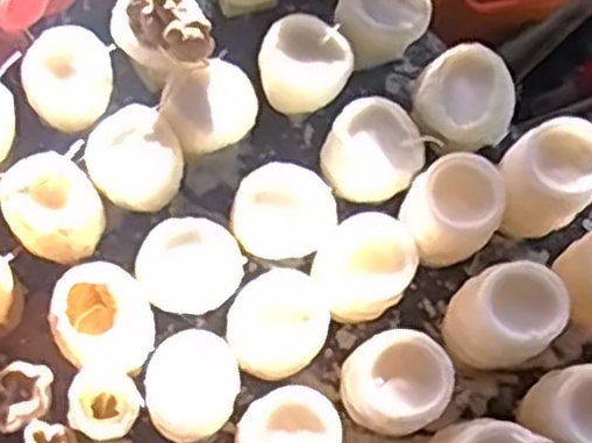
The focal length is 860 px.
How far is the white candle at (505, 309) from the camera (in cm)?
61.5
